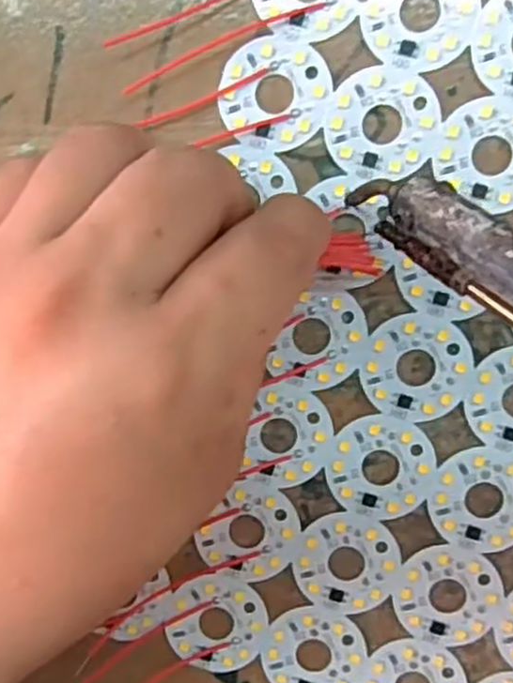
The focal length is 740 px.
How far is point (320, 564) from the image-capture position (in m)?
0.23

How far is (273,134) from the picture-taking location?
21.1 cm

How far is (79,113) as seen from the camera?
210mm

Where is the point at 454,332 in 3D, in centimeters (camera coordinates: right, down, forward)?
(5.4, -0.2, 21.9)

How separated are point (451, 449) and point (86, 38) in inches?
6.19

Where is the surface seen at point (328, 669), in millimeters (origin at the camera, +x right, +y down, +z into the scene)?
(21, 100, 230)

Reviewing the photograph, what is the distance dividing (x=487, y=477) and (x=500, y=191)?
0.08 meters

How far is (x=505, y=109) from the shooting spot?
21.3 centimetres

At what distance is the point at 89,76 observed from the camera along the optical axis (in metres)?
0.21

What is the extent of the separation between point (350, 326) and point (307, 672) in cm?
10.6

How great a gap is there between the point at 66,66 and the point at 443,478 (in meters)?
0.16

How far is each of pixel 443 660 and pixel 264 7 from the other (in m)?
0.20

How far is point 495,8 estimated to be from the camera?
0.21 m

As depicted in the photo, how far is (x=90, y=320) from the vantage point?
0.14 meters

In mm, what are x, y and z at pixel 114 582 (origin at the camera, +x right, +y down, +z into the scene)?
(-31, 53, 159)

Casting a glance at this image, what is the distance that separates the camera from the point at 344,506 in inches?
8.83

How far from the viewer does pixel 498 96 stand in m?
0.21
